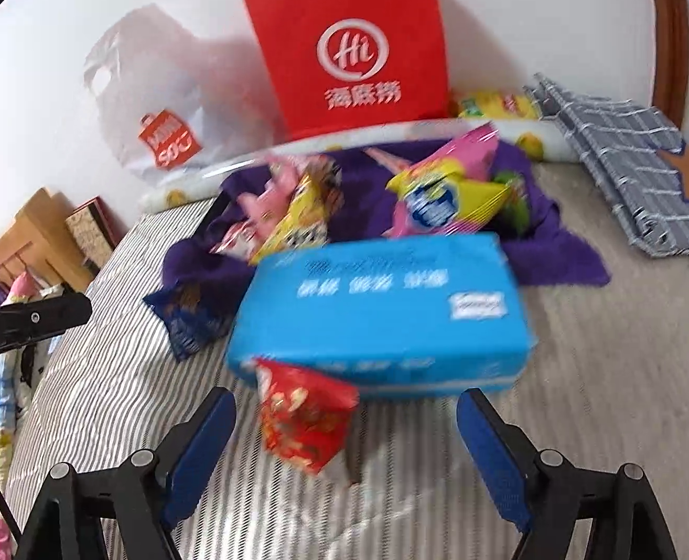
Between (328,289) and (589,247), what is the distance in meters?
0.207

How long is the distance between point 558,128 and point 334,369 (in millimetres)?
415

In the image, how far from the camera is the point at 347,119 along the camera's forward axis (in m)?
0.400

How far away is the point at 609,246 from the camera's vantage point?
0.231m

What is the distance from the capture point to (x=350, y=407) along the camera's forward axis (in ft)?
0.427

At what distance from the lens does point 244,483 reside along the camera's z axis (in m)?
0.158

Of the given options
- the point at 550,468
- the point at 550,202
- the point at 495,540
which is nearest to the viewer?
the point at 550,468

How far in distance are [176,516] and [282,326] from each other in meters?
0.112

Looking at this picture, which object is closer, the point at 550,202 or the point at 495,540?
the point at 495,540

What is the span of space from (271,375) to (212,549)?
120mm

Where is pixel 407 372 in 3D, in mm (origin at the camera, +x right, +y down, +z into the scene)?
(31, 44, 150)

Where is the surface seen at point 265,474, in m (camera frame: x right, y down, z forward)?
(-0.047, 0.113, 0.161)

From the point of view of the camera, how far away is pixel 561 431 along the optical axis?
141 mm

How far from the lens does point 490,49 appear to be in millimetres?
372

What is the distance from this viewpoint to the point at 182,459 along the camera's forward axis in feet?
0.225

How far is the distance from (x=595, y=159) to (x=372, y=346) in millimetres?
341

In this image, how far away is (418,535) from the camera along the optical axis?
122 mm

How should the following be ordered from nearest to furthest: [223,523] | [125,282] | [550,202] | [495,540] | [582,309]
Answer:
[495,540], [223,523], [582,309], [550,202], [125,282]

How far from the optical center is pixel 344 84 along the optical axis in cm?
36.3

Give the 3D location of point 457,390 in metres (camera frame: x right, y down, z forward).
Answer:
(0.063, 0.061, 0.166)

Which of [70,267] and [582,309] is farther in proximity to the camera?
[70,267]

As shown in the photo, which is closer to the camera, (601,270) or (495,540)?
(495,540)

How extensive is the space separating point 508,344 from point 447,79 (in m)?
0.350
